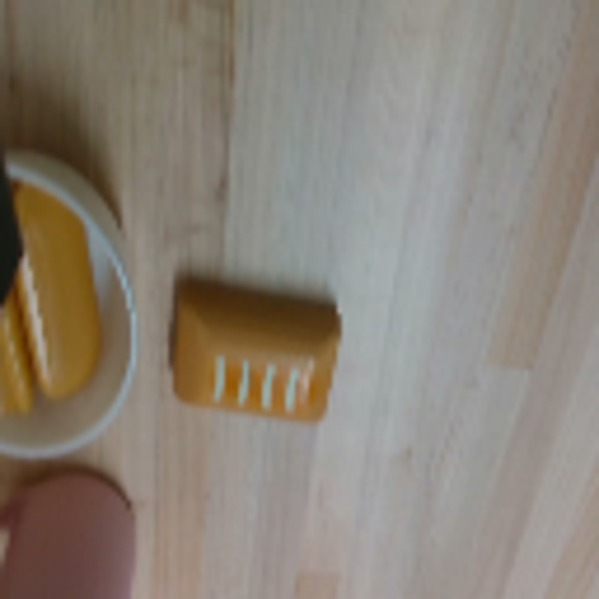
3D dist the bread @ (259,353) to the point at (105,72): 0.134 meters
distance camera to the bread @ (259,353): 0.324 meters
the point at (35,109) depth: 0.285 meters
estimated depth of the point at (39,39): 0.273 meters
depth of the point at (442,554): 0.428 meters
the point at (460,400) depth estimate: 0.373 meters
